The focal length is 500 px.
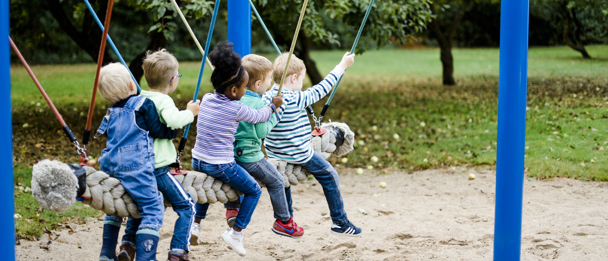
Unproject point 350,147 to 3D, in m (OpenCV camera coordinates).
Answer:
(0.36, 0.13, 3.89)

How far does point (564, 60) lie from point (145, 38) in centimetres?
1865

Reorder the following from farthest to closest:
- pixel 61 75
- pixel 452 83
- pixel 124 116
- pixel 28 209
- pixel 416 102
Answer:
pixel 61 75 > pixel 452 83 > pixel 416 102 > pixel 28 209 > pixel 124 116

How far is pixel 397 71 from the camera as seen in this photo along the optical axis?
19266 millimetres

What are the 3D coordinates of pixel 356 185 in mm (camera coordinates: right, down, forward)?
(604, 633, 5789)

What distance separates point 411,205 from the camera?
195 inches

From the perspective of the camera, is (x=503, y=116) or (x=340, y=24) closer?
(x=503, y=116)

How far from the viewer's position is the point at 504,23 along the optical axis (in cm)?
271

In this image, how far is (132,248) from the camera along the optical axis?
112 inches

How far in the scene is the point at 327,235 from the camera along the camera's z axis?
13.9 feet

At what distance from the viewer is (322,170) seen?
3367 mm

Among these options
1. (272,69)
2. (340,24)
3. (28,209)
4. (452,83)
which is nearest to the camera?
(272,69)

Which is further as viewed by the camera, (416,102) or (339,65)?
(416,102)

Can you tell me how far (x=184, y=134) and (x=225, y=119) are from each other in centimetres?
26

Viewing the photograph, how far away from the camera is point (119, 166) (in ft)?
8.32

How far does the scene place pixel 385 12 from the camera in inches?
317

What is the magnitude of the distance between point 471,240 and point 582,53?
1509 cm

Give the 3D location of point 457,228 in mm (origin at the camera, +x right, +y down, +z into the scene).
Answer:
(1287, 818, 4203)

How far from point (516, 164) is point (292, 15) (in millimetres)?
5978

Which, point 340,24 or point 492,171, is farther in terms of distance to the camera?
point 340,24

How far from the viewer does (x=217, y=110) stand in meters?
2.82

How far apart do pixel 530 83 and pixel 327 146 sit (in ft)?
32.3

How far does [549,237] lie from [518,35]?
6.29 feet
